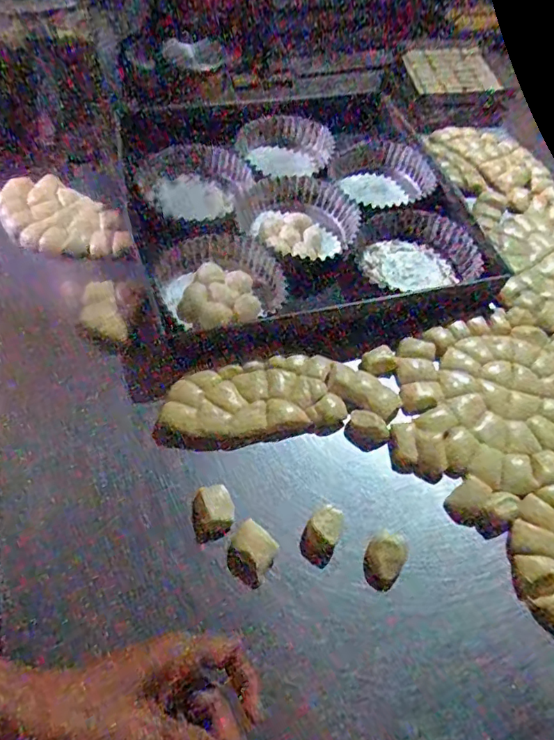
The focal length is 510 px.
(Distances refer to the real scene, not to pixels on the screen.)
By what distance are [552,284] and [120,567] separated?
0.65 metres

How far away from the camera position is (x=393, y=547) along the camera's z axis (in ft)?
1.61

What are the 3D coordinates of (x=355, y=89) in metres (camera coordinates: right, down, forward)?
(0.131, -0.465, 0.846)

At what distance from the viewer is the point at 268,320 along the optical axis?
0.63 metres

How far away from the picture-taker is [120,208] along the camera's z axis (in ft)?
2.41

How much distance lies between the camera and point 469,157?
0.87 meters

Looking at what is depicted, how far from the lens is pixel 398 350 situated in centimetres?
63.1

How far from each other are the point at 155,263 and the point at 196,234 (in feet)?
0.23

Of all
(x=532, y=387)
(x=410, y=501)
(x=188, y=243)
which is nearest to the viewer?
(x=410, y=501)

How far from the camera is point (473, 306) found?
66.9cm

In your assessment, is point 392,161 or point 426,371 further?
point 392,161

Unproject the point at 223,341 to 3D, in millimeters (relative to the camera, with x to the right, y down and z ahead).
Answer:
(-65, -35, 613)

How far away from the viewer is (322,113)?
0.85 meters

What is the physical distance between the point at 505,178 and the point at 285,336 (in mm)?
508

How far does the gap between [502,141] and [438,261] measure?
1.172 feet

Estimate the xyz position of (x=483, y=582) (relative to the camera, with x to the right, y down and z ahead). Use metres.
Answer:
(0.203, 0.209, 0.502)

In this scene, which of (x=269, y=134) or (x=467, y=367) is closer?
(x=467, y=367)

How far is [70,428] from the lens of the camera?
50.9 cm

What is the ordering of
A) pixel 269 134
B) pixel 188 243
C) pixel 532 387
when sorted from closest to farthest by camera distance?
1. pixel 532 387
2. pixel 188 243
3. pixel 269 134

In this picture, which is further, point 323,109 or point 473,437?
point 323,109

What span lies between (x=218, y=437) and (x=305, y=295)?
0.22 metres

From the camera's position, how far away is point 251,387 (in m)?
0.59

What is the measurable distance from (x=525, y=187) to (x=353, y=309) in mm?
420
